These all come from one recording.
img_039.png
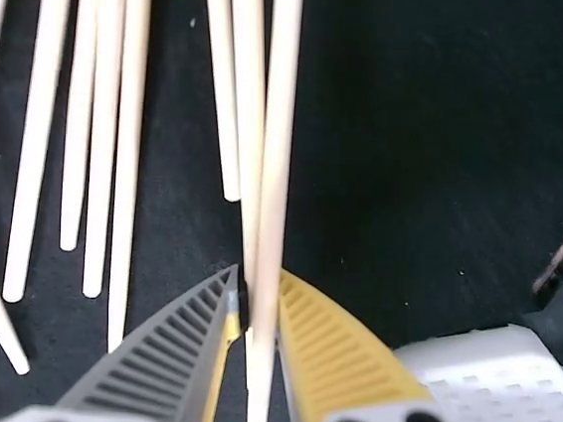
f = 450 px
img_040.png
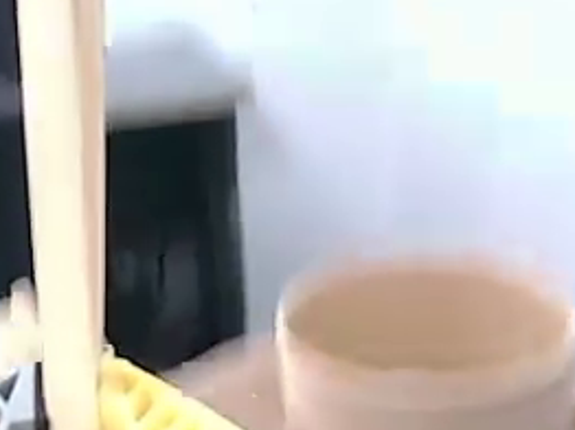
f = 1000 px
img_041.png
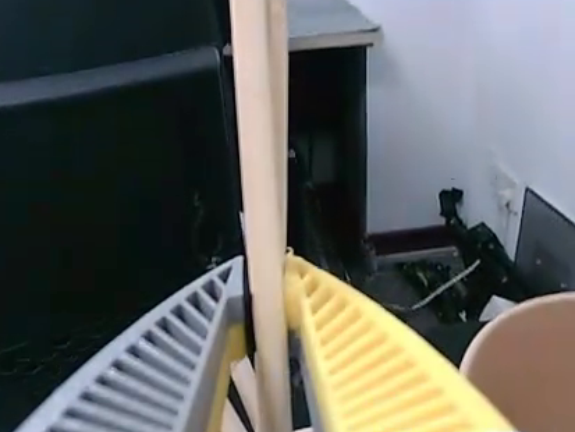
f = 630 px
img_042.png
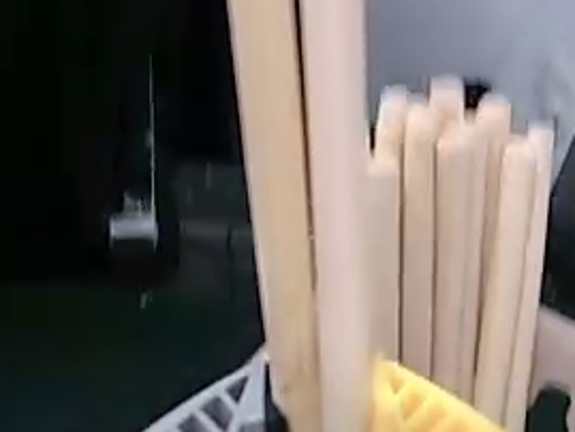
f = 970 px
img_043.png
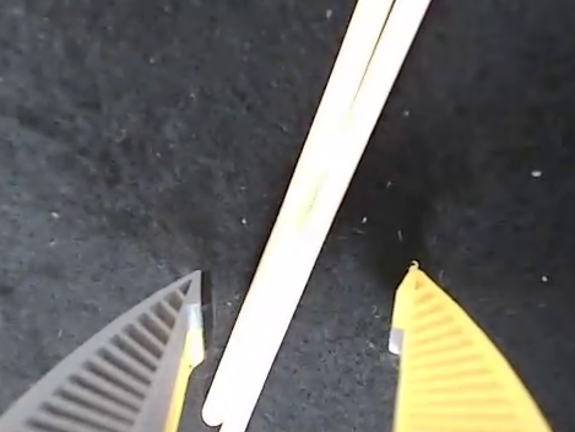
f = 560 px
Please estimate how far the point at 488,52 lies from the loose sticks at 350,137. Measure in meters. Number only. 0.030
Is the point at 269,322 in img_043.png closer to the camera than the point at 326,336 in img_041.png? nope
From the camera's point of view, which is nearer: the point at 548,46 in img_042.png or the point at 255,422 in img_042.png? point at 255,422 in img_042.png
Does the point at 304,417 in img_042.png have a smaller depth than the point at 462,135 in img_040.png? yep
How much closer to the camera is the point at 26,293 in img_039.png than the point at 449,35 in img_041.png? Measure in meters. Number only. 1.254
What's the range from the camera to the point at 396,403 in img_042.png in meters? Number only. 0.115
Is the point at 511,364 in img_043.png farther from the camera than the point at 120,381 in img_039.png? yep
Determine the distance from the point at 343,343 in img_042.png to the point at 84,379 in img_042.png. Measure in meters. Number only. 0.250
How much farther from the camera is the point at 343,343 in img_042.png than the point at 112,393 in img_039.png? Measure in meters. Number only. 0.034
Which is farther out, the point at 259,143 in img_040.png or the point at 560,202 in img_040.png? point at 259,143 in img_040.png
